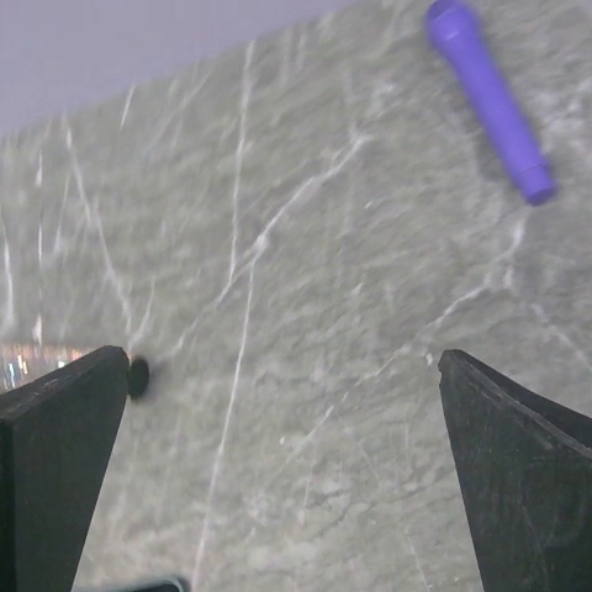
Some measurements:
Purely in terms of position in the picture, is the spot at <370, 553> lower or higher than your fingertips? lower
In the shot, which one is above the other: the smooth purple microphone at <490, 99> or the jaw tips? the smooth purple microphone at <490, 99>
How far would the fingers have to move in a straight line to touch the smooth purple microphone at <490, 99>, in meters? 0.404
